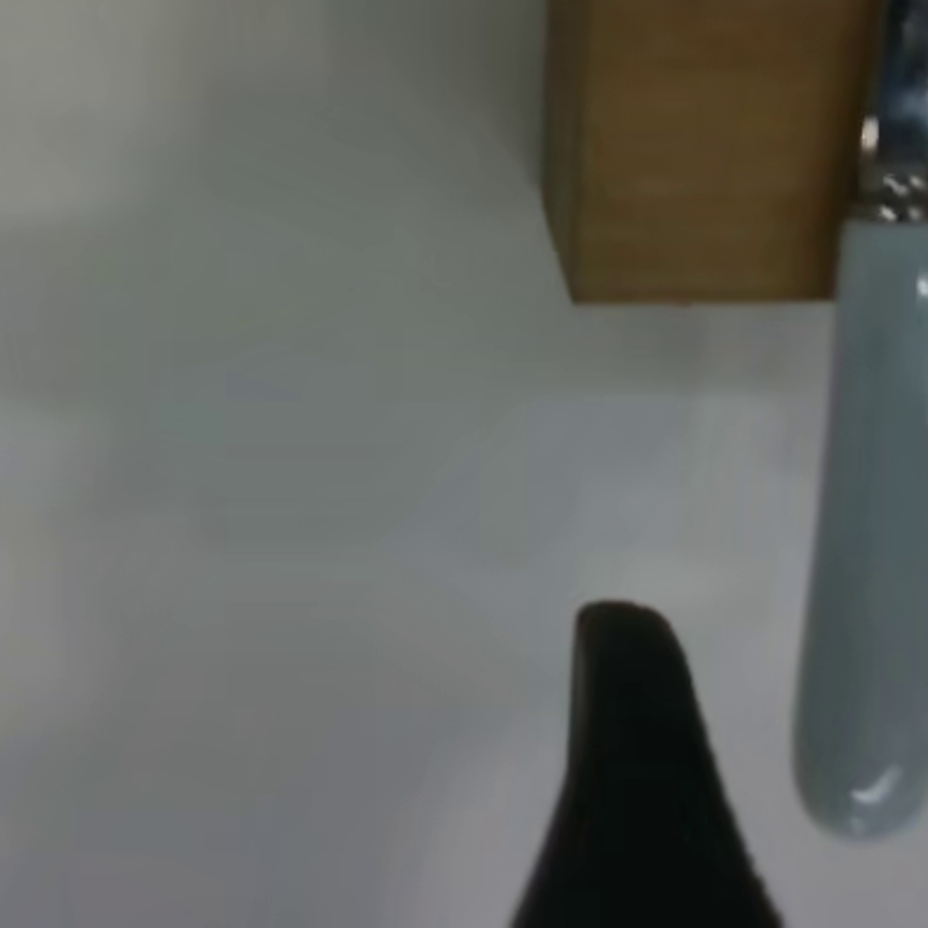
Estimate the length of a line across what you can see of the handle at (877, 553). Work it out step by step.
Physical span ≈ 5.5 cm
Endpoints: (863, 837), (894, 225)
Span in the image = √((894 − 863)² + (837 − 225)²) = 613 px
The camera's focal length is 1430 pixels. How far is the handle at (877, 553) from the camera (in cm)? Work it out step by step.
Distance from the camera = focal length × physical span / span in the image = 1430 × 5.5 / 613 = 12.8 cm
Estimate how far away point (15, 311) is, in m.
0.176
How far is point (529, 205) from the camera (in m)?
0.169
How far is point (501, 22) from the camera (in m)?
0.160
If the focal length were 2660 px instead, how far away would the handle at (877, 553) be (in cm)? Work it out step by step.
Distance from the camera = focal length × physical span / span in the image = 2660 × 5.5 / 613 = 23.9 cm
